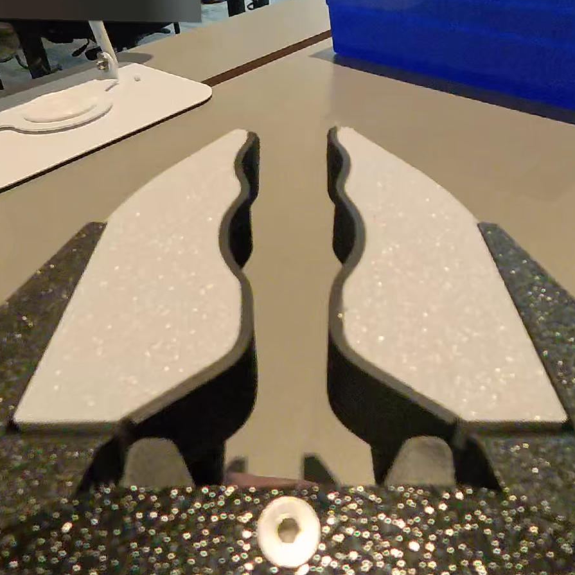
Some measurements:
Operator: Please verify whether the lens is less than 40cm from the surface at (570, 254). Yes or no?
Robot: yes
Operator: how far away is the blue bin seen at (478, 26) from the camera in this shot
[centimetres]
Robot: The blue bin seen at (478, 26) sits about 38.3cm away.
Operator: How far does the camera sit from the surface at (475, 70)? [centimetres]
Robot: The camera is 41.3cm from the surface at (475, 70).
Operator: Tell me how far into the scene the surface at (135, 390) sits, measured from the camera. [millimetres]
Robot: Roughly 71mm from the viewpoint.
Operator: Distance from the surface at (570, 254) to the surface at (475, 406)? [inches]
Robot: I'd say 9.1in.
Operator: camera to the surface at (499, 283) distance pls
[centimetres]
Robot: Roughly 8.5cm from the viewpoint.
